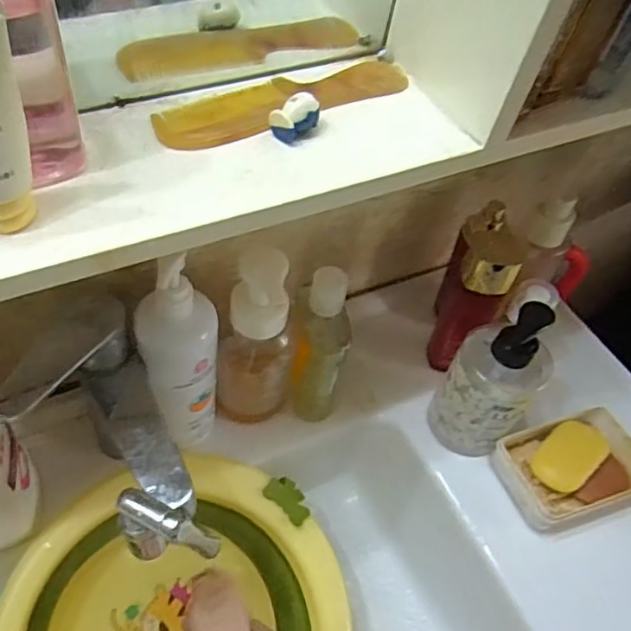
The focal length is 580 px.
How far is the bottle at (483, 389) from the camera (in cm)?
49.1
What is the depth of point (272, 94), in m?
0.340
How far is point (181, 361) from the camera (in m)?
0.430
